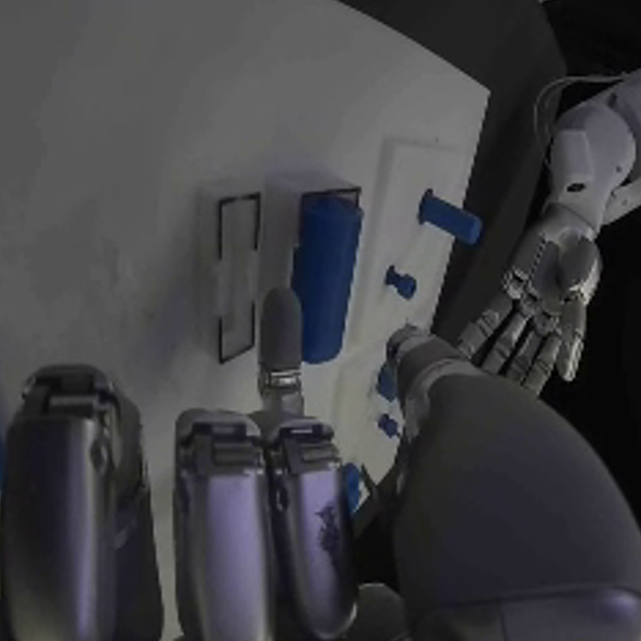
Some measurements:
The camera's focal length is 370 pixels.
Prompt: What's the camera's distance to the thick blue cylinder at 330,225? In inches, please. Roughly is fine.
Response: Approximately 6 inches.

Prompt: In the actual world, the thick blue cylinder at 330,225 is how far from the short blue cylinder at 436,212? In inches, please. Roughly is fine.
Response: Approximately 5 inches.

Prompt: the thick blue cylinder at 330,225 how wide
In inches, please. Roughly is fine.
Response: Approximately 1 inch.

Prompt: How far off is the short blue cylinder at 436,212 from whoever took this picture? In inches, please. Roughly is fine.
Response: Approximately 10 inches.

